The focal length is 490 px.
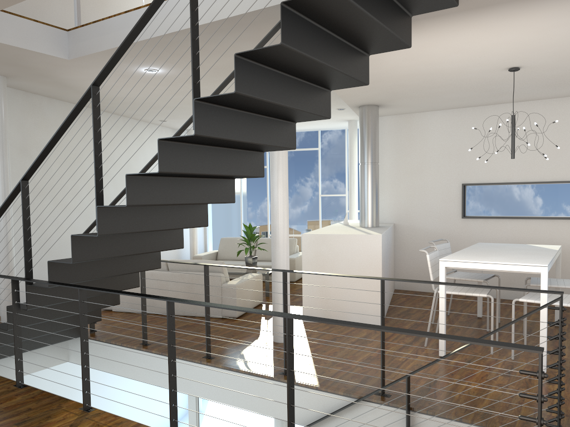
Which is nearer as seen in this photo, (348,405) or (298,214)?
(348,405)

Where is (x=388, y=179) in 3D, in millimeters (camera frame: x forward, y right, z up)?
(6263, 1311, 591)

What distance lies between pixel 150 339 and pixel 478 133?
419 cm

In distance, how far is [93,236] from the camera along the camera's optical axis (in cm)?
276

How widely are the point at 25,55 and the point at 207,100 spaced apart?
2.64 m

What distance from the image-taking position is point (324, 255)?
463cm

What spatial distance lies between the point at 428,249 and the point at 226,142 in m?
4.07

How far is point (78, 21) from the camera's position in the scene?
4265 millimetres

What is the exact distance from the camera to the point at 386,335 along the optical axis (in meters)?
4.22

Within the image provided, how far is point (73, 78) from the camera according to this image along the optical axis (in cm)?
488

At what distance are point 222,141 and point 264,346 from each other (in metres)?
1.98

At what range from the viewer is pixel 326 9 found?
2.10 meters

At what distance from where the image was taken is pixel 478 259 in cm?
352

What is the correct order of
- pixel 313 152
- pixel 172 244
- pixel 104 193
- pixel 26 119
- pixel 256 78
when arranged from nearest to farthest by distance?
pixel 256 78 → pixel 172 244 → pixel 26 119 → pixel 104 193 → pixel 313 152

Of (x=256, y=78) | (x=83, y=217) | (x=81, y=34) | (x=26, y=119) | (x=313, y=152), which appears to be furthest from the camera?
(x=313, y=152)

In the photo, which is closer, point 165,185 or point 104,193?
point 165,185

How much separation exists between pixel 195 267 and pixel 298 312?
1.15 m

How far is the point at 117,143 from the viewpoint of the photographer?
7045 millimetres

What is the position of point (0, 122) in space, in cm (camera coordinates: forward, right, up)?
(476, -274, 100)

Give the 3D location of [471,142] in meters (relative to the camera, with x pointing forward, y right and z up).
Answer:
(5.70, 2.16, 0.98)

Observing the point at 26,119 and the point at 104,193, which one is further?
the point at 104,193

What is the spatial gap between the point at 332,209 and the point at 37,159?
6.54 metres

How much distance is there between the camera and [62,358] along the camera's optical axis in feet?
14.6
